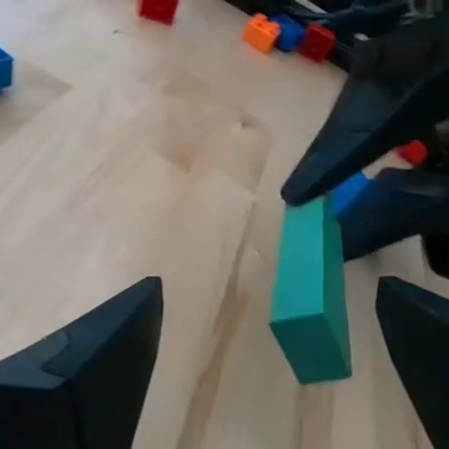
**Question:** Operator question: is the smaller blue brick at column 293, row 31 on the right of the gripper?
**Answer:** Yep.

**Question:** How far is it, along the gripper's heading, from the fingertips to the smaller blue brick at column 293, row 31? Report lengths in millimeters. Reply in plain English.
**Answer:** Approximately 391 mm.

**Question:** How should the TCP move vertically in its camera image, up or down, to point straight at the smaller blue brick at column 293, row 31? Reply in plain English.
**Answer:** Head up to aim at the smaller blue brick at column 293, row 31.

